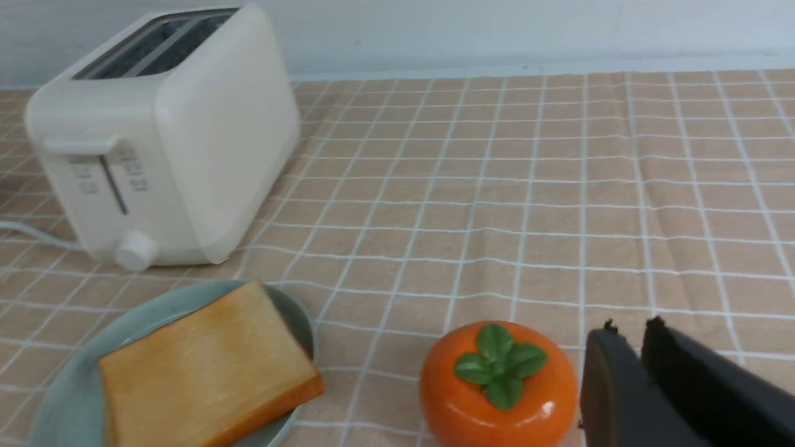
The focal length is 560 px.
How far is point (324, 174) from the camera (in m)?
0.595
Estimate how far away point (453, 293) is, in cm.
43.4
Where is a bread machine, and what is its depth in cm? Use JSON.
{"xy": [161, 137], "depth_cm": 39.7}
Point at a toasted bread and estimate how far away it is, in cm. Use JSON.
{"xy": [205, 367], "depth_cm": 36.2}
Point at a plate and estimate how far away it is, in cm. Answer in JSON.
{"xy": [157, 303], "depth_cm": 44.0}
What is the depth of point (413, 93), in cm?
71.6
